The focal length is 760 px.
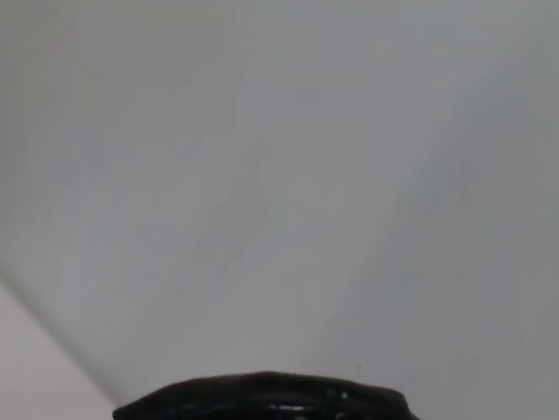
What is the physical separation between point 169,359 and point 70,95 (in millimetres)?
305

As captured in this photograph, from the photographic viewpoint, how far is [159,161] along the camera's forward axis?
684mm

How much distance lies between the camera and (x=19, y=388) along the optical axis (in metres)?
0.62

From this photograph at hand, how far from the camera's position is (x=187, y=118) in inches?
26.37

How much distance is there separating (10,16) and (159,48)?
0.26 m

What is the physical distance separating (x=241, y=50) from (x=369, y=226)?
203 millimetres

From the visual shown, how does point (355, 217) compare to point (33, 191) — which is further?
point (33, 191)

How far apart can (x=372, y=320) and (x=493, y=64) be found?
0.19 m

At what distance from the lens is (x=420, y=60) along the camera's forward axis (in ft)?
1.73

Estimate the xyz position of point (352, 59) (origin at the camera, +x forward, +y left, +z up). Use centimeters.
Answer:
(56.4, -5.5, 11.2)

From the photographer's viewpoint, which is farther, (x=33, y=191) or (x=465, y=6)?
(x=33, y=191)

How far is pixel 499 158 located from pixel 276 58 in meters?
0.21

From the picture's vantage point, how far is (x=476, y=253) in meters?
0.48

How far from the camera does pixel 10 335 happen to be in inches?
27.88

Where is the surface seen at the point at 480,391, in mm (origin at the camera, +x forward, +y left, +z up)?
(467, -123, -112)

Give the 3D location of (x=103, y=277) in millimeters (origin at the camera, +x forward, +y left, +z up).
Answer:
(708, 163, -63)

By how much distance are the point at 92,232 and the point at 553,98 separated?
1.460ft

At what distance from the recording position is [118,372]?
674 mm

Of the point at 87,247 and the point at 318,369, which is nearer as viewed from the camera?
the point at 318,369

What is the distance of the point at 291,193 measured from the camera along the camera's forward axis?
0.58 m

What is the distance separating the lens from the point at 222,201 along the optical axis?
2.063 ft
